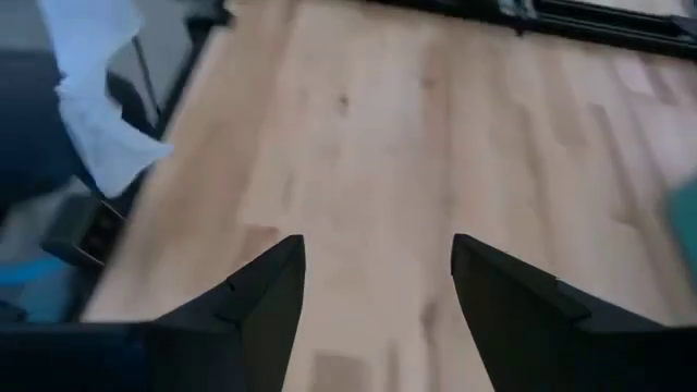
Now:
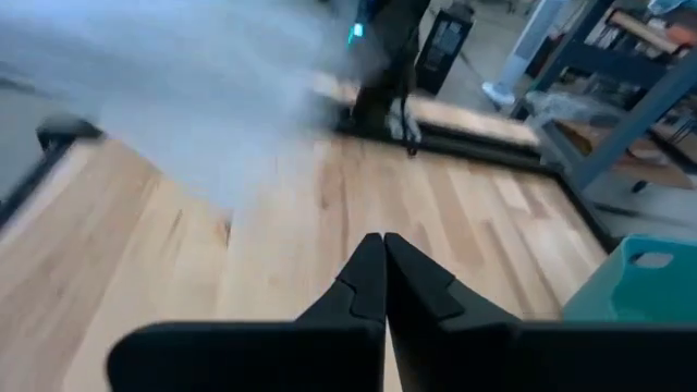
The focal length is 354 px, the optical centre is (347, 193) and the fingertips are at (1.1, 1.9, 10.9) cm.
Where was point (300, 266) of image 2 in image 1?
[408, 138]
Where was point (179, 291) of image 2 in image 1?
[312, 160]
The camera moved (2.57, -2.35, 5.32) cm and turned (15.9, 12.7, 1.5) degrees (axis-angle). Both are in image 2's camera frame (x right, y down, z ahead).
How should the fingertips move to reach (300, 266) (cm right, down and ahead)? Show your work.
In image 1: (408, 138)
Lens distortion: small
Without the rotation = (408, 138) rotated by (-15.9, -12.7, -1.5) degrees = (328, 237)
Shift in y = 237 − 266 = -29 px
Pixels from centre = 237 − 193 = 44 px
Depth = (focal length × move down − pixels from centre × move ahead) / shift = (354 × (-2.35) − 44 × 5.32) / (-29) = (-831.9 − 234.08) / (-29) = -1065.98 / (-29) = 36.8 cm
Right of the camera = (x − centre x) × depth / focal length = (300 − 347) × 36.8 / 354 = -4.9 cm
Down from the camera = (y − centre y) × depth / focal length = (266 − 193) × 36.8 / 354 = 7.6 cm
Offset = (right, down, depth) − fingertips = (-4.9, 7.6, 36.8) − (1.1, 1.9, 10.9) = (-6.0, 5.7, 25.9) cm
Would the fingertips close on that exact spot? no
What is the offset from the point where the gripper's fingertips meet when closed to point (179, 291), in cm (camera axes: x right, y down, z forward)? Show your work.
In image 1: (312, 160)
Lens distortion: small
Without the rotation = (312, 160) rotated by (-15.9, -12.7, -1.5) degrees = (228, 262)
Shift in x = 228 − 179 = 49 px
Pixels from centre = 228 − 347 = -119 px
Depth = (focal length × move right − pixels from centre × move ahead) / shift = (354 × 2.57 − (-119) × 5.32) / 49 = (909.78 − (-633.08)) / 49 = 1542.86 / 49 = 31.5 cm
Right of the camera ≈ -15.1 cm
Down from the camera ≈ 8.8 cm
Offset = (right, down, depth) − fingertips = (-15.1, 8.8, 31.5) − (1.1, 1.9, 10.9) = (-16.2, 6.9, 20.6) cm
Would the fingertips close on that exact spot? no
